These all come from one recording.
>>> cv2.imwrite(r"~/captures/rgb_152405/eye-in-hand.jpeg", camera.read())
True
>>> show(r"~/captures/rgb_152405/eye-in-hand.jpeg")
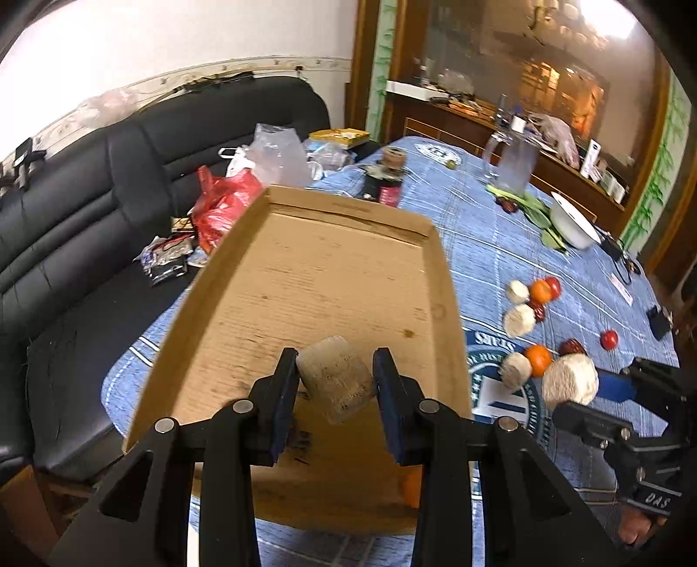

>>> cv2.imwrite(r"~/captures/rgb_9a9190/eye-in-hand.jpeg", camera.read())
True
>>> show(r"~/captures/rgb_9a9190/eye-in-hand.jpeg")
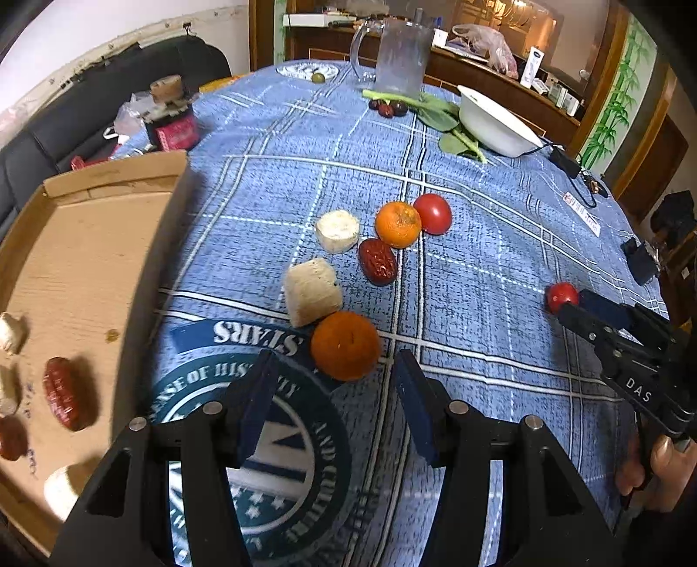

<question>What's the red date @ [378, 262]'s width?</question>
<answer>2.2 centimetres</answer>
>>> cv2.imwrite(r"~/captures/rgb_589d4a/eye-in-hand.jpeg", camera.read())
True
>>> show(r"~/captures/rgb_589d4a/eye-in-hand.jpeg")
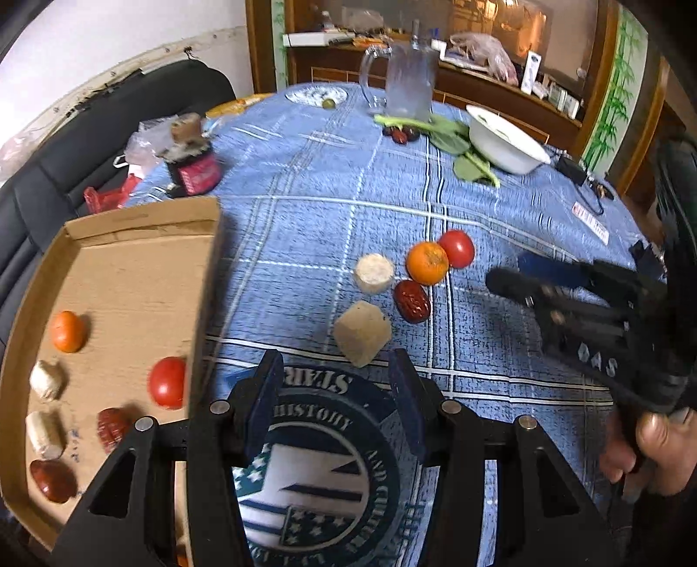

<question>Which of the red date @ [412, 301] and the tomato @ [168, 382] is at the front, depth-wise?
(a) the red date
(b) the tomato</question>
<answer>(b)</answer>
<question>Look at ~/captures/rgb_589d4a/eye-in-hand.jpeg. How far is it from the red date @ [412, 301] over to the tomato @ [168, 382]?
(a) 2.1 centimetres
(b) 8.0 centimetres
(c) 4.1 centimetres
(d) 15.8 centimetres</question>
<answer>(d)</answer>
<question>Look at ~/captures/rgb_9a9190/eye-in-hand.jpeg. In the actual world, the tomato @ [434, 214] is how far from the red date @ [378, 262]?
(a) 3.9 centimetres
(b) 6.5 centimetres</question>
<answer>(b)</answer>
